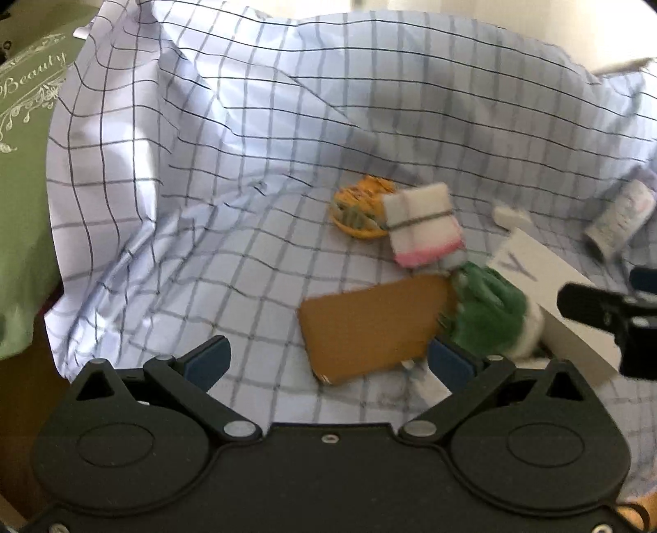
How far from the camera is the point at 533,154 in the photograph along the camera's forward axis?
35.2cm

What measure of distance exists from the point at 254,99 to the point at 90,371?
34.7 centimetres

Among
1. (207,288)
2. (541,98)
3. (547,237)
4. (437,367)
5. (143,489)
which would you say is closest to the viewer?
(143,489)

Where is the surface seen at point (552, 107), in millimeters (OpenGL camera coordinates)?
(309, 225, -300)

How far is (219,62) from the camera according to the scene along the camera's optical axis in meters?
0.291

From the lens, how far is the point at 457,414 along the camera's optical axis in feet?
0.205

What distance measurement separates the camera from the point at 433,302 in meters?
0.263

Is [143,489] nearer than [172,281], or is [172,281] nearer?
[143,489]

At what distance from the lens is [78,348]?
0.728 ft

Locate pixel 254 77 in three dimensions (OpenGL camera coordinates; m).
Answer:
(-0.092, 0.225, -0.303)

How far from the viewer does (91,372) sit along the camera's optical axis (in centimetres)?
6.8

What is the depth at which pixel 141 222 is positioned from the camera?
247mm

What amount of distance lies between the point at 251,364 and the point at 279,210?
7.44 inches

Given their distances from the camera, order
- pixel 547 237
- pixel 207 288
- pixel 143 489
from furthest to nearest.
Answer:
pixel 547 237 > pixel 207 288 > pixel 143 489

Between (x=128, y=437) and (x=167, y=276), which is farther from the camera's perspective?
(x=167, y=276)

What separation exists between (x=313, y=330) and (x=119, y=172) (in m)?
0.229

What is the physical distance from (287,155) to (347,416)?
32.5 centimetres

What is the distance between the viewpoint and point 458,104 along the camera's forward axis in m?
0.331

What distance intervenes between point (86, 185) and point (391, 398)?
0.310 meters

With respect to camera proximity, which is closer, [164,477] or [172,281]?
[164,477]

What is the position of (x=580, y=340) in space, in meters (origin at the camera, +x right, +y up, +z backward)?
(0.219, -0.064, -0.198)

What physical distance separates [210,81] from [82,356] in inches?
13.44

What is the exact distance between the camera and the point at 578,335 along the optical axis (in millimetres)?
200
